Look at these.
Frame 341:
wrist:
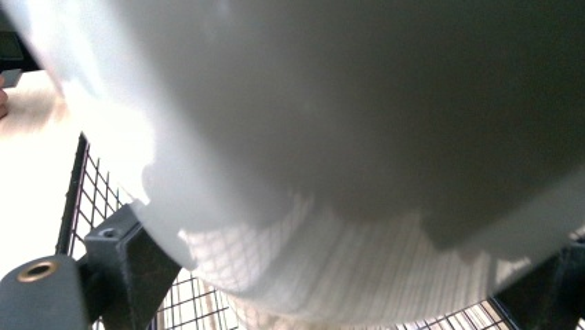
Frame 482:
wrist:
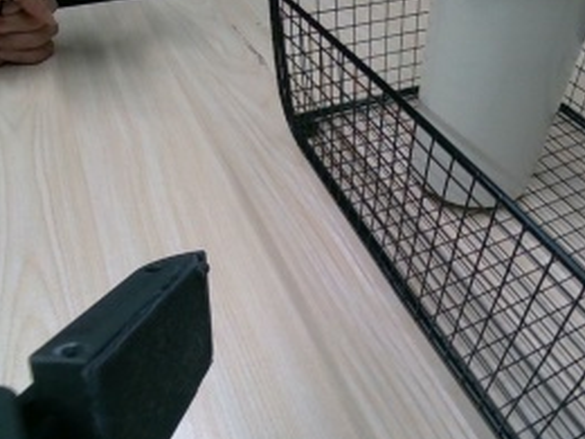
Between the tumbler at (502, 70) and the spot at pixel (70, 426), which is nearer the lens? The spot at pixel (70, 426)
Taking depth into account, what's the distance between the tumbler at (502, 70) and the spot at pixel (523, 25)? 2.2 centimeters
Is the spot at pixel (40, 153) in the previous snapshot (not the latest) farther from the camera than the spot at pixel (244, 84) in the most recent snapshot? No
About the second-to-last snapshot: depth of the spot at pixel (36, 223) 23.2 centimeters
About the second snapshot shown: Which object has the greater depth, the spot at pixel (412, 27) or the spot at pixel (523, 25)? The spot at pixel (412, 27)
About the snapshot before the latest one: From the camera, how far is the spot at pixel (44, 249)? 21.6 centimeters
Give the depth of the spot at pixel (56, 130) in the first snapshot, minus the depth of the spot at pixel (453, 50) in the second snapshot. 7.9 centimeters
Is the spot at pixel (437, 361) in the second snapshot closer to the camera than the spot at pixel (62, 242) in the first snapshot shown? No
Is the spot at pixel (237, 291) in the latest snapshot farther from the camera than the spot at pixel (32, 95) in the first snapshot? No
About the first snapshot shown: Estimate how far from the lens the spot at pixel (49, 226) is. 23.0 centimeters
